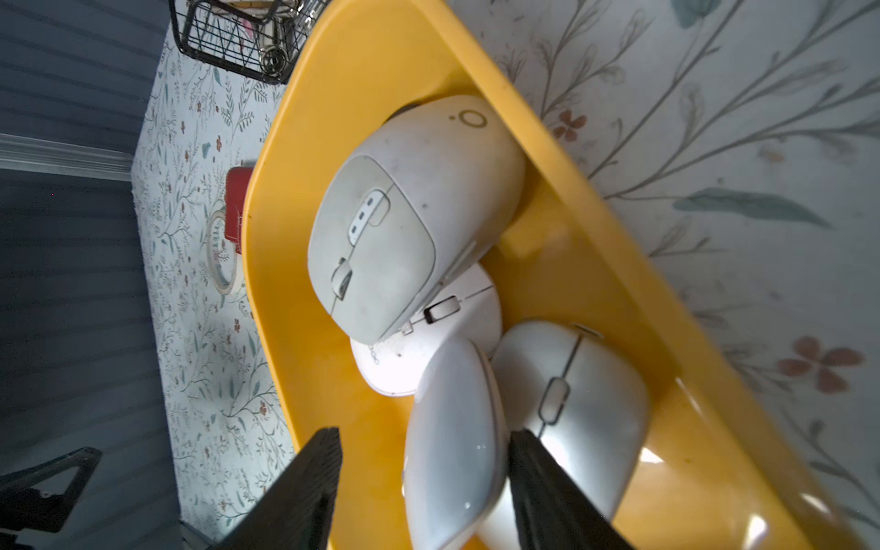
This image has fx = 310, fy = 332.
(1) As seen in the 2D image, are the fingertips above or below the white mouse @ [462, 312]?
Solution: Below.
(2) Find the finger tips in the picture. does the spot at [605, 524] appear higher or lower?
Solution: Lower.
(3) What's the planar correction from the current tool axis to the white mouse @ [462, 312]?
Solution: Right by 15 millimetres, then up by 12 millimetres.
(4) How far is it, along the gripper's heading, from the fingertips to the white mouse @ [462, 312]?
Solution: Approximately 50 millimetres.
